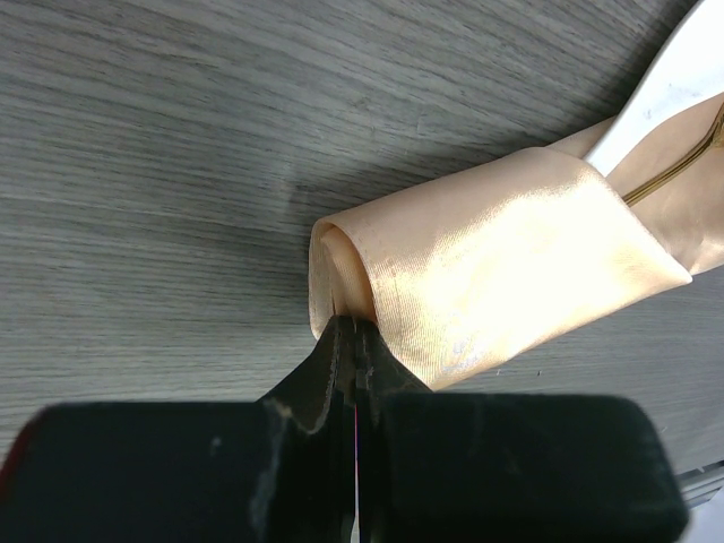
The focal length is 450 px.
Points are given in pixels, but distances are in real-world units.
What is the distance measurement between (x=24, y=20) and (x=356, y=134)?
0.074 m

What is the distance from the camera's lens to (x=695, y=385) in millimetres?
370

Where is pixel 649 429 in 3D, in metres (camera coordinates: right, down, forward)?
(0.022, 0.012, 0.033)

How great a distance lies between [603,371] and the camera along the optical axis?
10.86 inches

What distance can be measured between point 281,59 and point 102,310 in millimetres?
80

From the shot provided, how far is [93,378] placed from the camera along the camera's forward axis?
0.416ft

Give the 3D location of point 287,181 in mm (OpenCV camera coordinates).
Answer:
(-21, -25, 121)

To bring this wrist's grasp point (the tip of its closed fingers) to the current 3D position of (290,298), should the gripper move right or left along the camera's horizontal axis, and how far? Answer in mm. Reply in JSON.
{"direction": "left", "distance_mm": 20}

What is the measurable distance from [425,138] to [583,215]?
6.1 centimetres

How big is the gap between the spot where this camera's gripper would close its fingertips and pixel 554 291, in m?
0.076

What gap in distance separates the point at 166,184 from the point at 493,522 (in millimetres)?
105

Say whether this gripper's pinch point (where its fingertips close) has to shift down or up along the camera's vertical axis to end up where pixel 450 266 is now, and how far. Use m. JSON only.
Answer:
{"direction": "up", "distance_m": 0.021}

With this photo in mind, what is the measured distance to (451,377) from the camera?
0.158 m

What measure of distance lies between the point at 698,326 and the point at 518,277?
240 mm

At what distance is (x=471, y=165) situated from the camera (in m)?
0.146

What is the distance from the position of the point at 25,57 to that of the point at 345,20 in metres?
0.067

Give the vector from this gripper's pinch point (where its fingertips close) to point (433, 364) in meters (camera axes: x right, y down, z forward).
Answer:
(0.027, 0.012, 0.000)

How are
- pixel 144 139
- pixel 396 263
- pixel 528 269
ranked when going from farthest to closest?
pixel 528 269
pixel 396 263
pixel 144 139

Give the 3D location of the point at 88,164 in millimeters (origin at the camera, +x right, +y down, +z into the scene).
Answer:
(-62, -25, 99)

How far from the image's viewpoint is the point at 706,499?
0.683 metres

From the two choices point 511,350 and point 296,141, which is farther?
point 511,350

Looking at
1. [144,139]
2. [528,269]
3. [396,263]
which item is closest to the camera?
[144,139]

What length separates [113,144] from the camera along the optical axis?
9.9cm

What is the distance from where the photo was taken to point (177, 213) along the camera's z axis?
0.370ft

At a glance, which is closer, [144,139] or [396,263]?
[144,139]

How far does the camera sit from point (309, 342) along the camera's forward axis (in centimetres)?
15.6

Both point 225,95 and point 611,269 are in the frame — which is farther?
point 611,269
